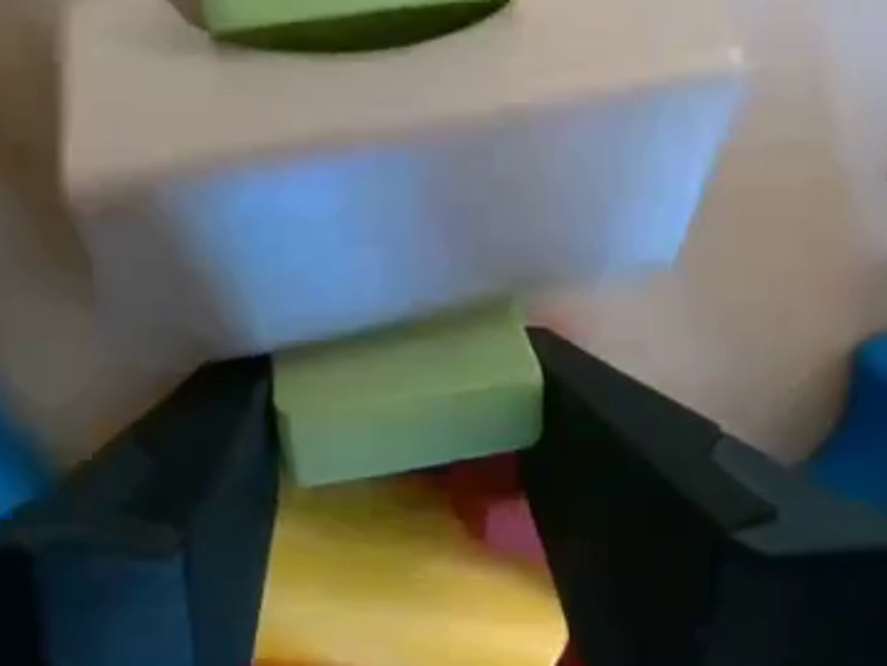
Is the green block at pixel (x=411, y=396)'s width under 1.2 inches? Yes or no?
Yes.

